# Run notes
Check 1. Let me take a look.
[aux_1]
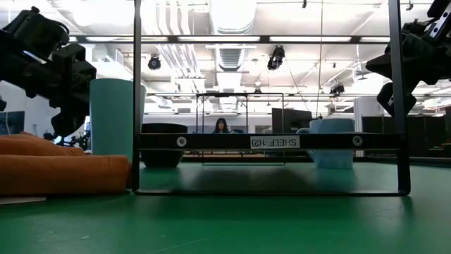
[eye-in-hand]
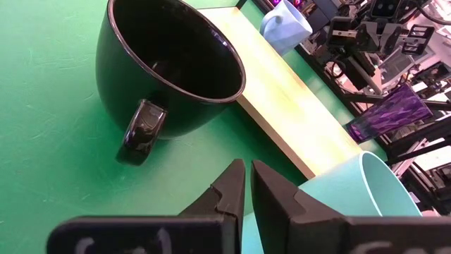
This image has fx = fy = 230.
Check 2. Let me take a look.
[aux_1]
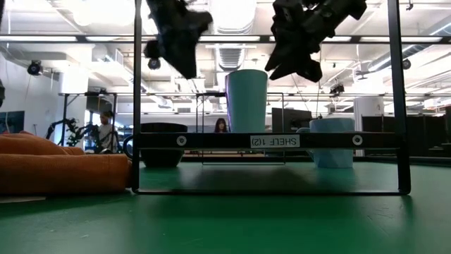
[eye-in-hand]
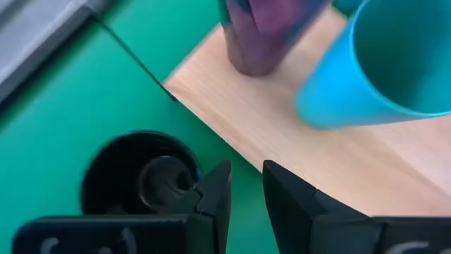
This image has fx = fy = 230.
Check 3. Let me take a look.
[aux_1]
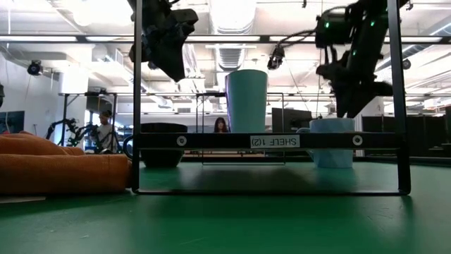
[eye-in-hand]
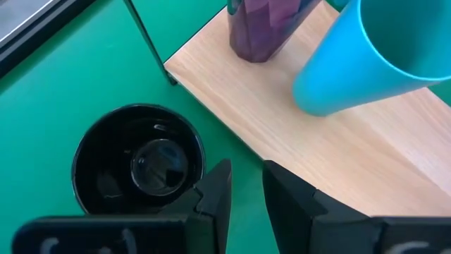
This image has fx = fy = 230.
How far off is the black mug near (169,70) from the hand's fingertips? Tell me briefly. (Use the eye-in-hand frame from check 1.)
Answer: 153 millimeters from the fingertips.
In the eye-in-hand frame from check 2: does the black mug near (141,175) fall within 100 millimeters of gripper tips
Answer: No.
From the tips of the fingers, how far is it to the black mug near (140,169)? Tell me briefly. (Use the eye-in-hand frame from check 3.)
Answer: Looks like 195 millimeters.
